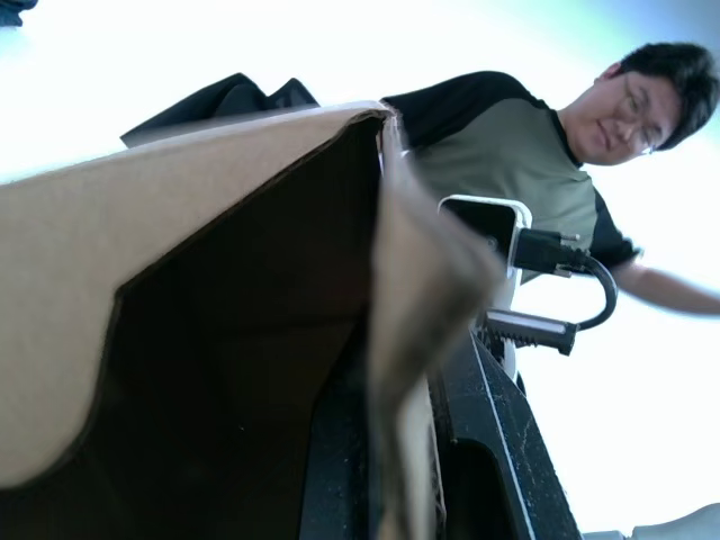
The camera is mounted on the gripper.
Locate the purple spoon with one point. no purple spoon visible
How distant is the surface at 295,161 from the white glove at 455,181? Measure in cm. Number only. white glove not found
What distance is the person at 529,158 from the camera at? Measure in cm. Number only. 93.0
